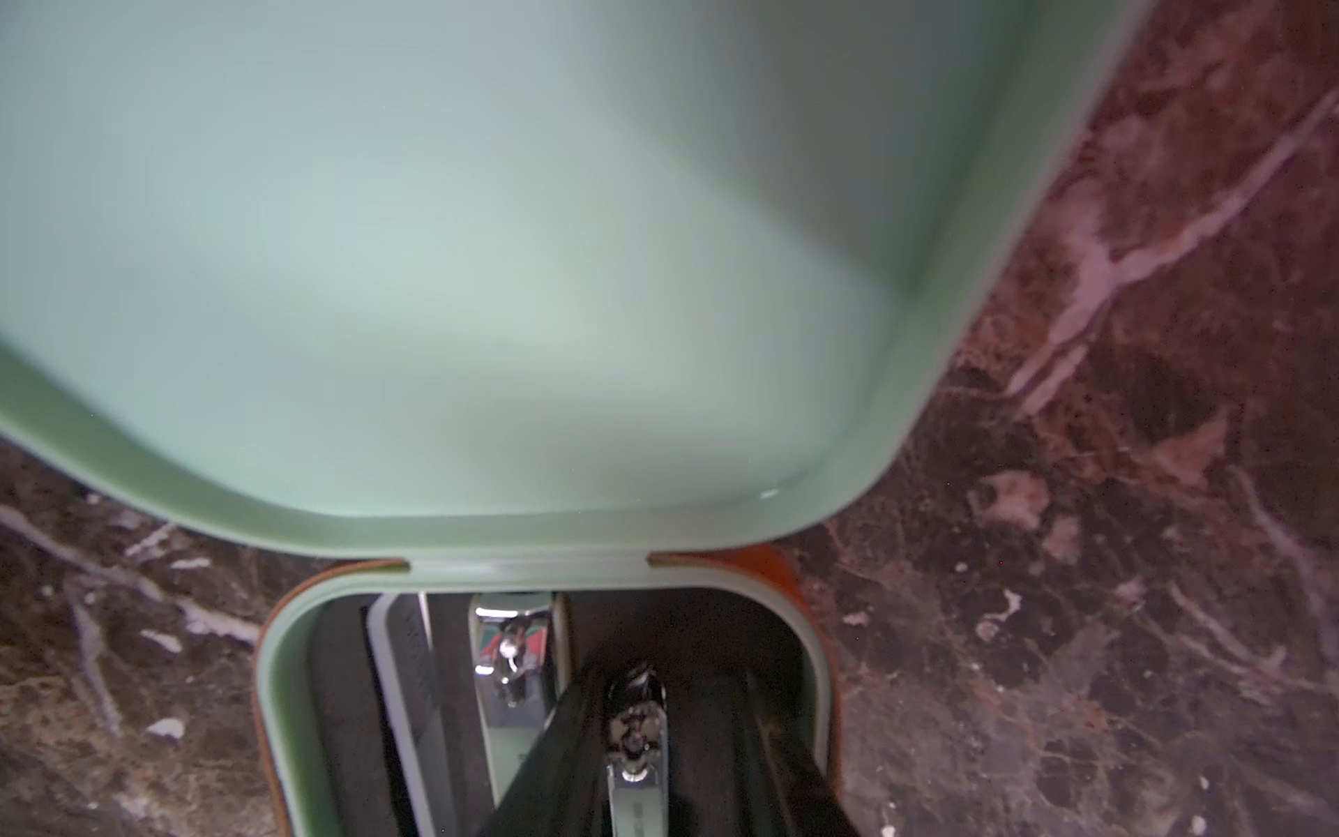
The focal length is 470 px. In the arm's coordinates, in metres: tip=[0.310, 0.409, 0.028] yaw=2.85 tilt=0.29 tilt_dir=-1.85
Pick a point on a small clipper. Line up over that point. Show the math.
Small clipper: at (637, 732)
Spot straight below the gripper: (666, 690)
Offset right in the picture ≈ -0.006 m
Offset up in the picture ≈ -0.008 m
Picture right, in the arm's axes = (cos(yaw), sin(yaw)) = (cos(2.85), sin(2.85)) = (-0.958, 0.287)
Picture up, in the arm's axes = (-sin(yaw), cos(yaw)) = (-0.287, -0.958)
Move = offset right × picture right + offset up × picture up = -0.006 × (-0.958, 0.287) + (-0.008) × (-0.287, -0.958) = (0.008, 0.006) m
Target = tip + move = (0.310, 0.409) + (0.008, 0.006) = (0.318, 0.415) m
Length of the move = √(0.008² + 0.006²) = 0.010 m
Already lined up (within 0.02 m)? 0.010 < 0.02, so yes
